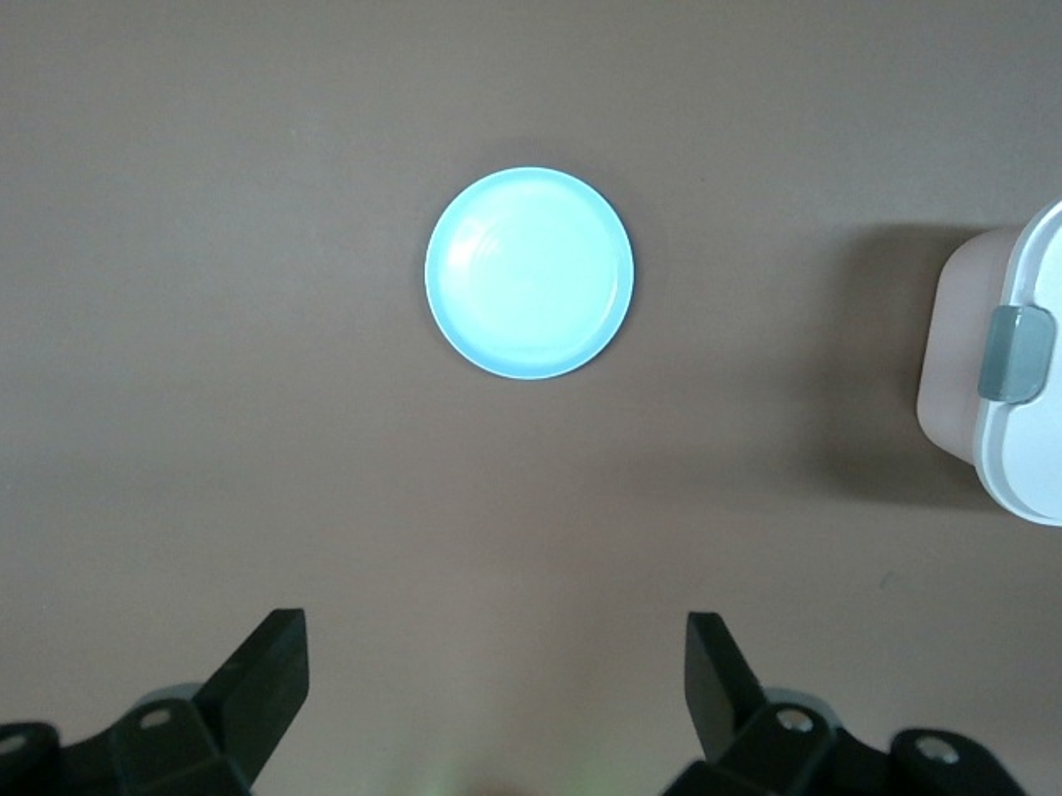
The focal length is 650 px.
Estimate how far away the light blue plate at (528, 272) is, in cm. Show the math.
Real span ≈ 18.5 cm
Edge pixels: (529, 168), (529, 378)
Span in the image = 378 − 168 = 210 px
Distance = focal length × real span / span in the image = 650 × 18.5 / 210 = 57.3 cm
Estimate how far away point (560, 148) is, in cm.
56.8
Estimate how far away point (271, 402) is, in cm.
62.0
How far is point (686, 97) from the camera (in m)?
0.556
